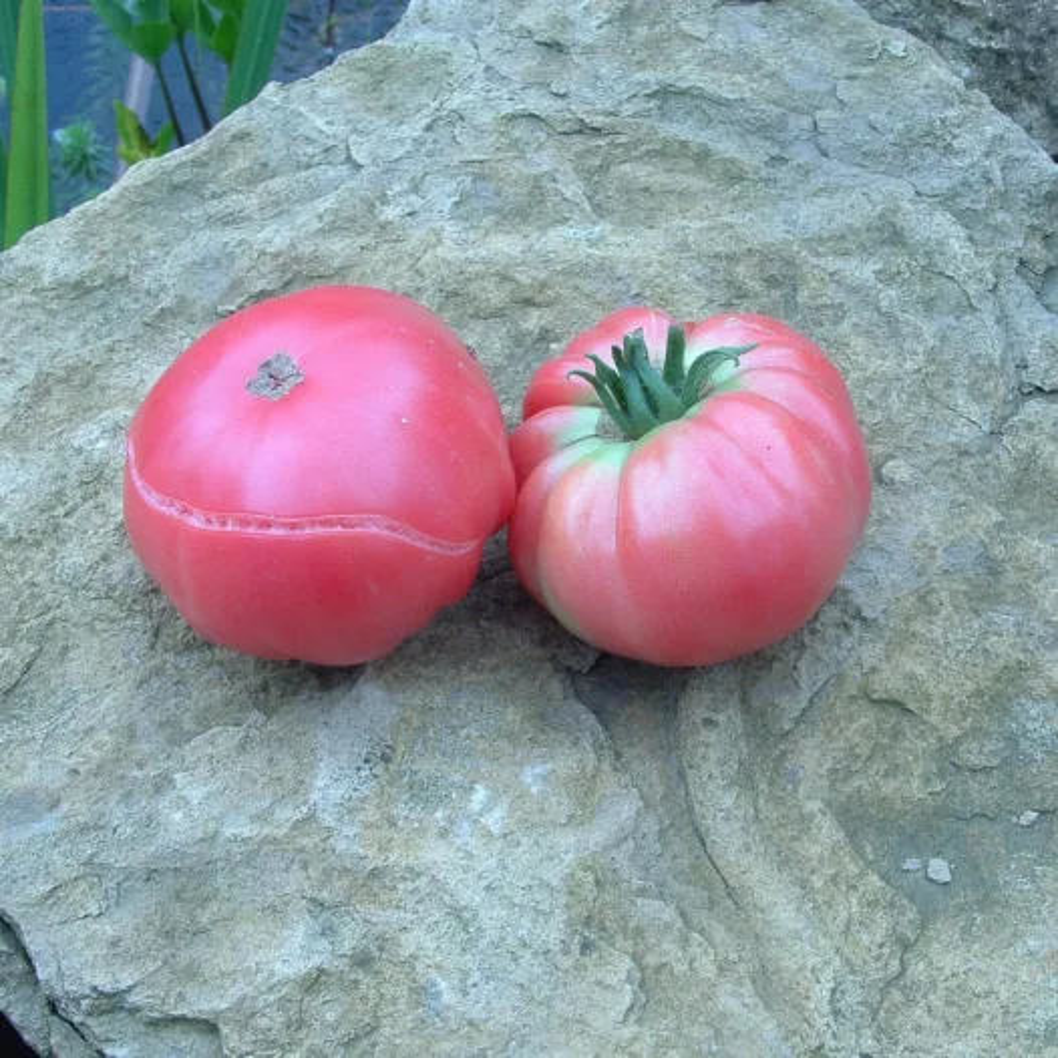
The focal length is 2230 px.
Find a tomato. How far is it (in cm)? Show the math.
Location: (318, 475)
Edges: (161, 584), (479, 367)
Apparent size = sqrt((479 - 161)^2 + (584 - 367)^2) = 385 px
Physical size: about 9.2 cm
Depth = focal length * physical size / apparent size = 2230 * 9.2 / 385 = 53.3 cm
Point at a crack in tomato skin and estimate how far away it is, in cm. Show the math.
Location: (284, 521)
Edges: (139, 493), (477, 546)
Apparent size = sqrt((477 - 139)^2 + (546 - 493)^2) = 342 px
Physical size: about 8.0 cm
Depth = focal length * physical size / apparent size = 2230 * 8.0 / 342 = 52.2 cm
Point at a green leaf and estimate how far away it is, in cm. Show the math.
Location: (139, 137)
Edges: (115, 117), (163, 153)
Apparent size = sqrt((163 - 115)^2 + (153 - 117)^2) = 60 px
Physical size: about 2.6 cm
Depth = focal length * physical size / apparent size = 2230 * 2.6 / 60 = 96.6 cm
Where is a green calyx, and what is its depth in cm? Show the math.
Location: (652, 385)
Edges: (600, 397), (755, 346)
Apparent size = sqrt((755 - 600)^2 + (397 - 346)^2) = 163 px
Physical size: about 4.1 cm
Depth = focal length * physical size / apparent size = 2230 * 4.1 / 163 = 56.1 cm
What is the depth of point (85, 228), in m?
0.733
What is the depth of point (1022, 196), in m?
0.736
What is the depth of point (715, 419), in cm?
54.6
